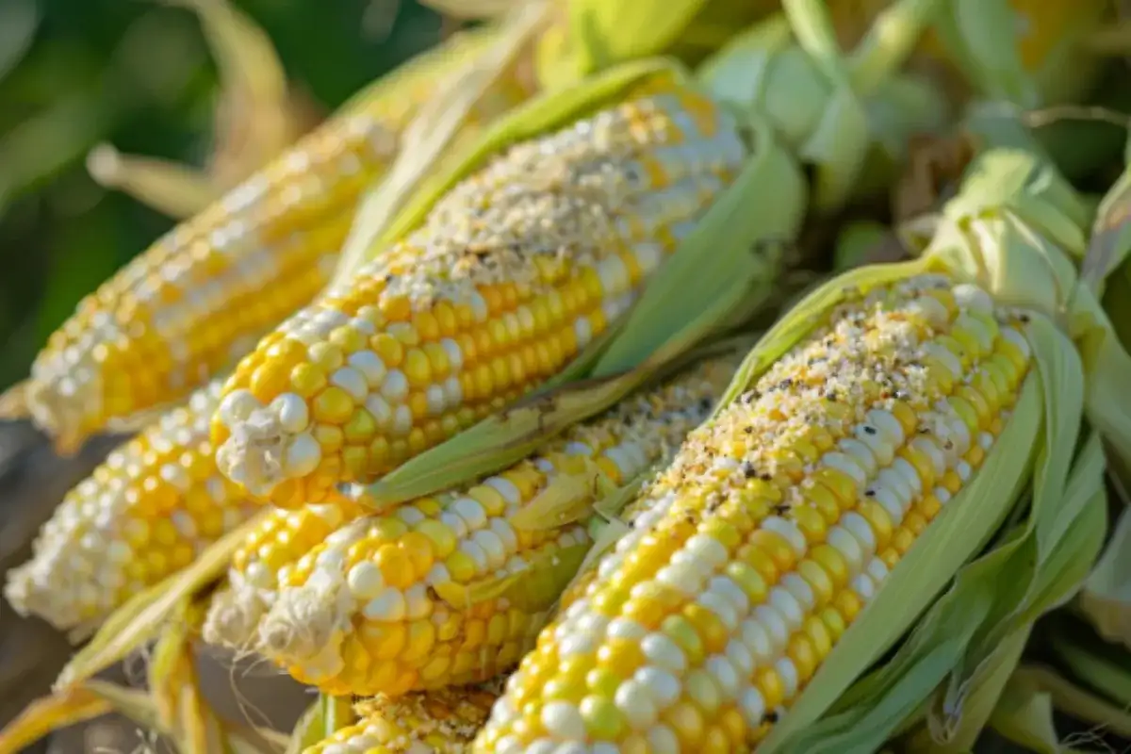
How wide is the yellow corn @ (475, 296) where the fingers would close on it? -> 49 mm.
